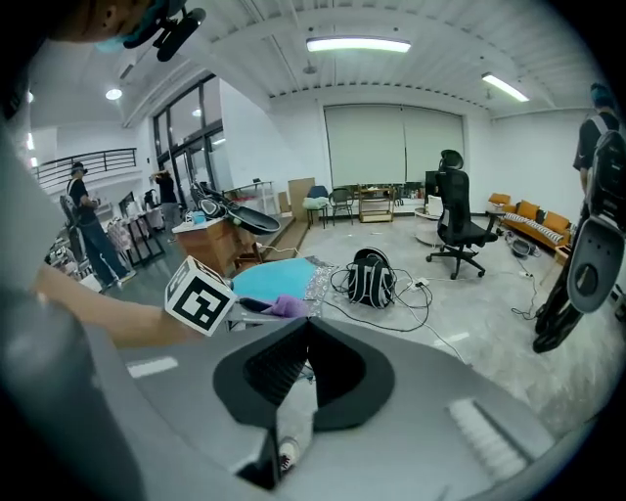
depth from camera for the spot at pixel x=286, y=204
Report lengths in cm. 337.5cm
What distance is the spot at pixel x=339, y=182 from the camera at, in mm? 3156mm
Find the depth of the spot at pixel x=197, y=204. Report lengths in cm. 101.5cm
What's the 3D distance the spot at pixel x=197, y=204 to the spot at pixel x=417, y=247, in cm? 255.5cm
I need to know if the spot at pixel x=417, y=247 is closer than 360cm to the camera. yes
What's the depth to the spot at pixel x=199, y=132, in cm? 302.2cm
